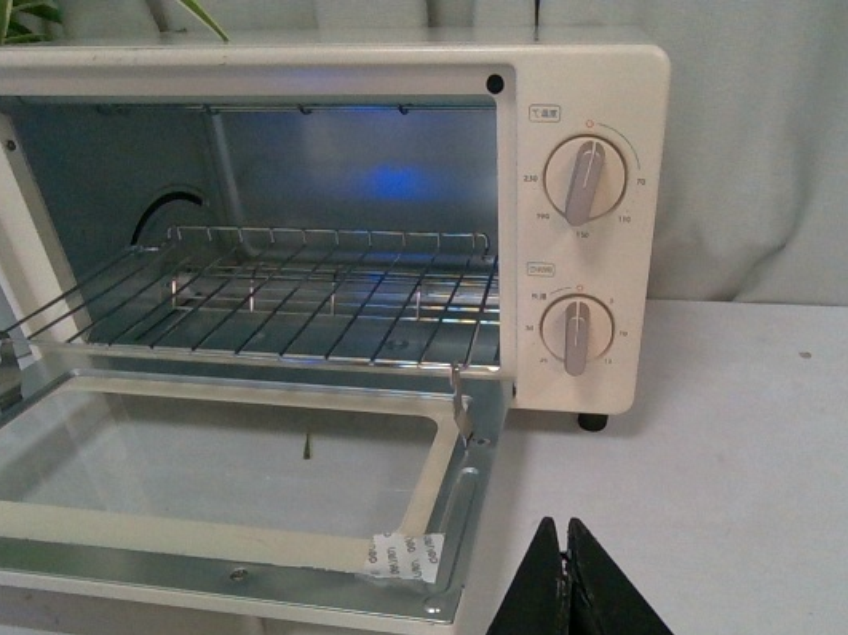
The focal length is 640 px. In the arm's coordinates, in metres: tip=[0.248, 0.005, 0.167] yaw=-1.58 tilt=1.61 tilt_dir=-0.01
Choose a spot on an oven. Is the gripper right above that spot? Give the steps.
Oven: at (620, 96)
Where the gripper would land: below the image
Offset right in the image ≈ 0.044 m
Offset up in the image ≈ 0.204 m
Image right, in the arm's axes = (cos(yaw), sin(yaw)) = (cos(-1.58), sin(-1.58)) = (-0.009, -1.000)
Image up, in the arm's axes = (-sin(yaw), cos(yaw)) = (1.000, -0.009)
Move = offset right × image right + offset up × image up = 0.044 × (-0.009, -1.000) + 0.204 × (1.000, -0.009) = (0.204, -0.046) m
New position = tip + move = (0.248, 0.005) + (0.204, -0.046) = (0.452, -0.041) m
Distance to move = √(0.204² + (-0.046)²) = 0.209 m
Lined up (within 0.02 m)? 0.209 ≥ 0.02, so no
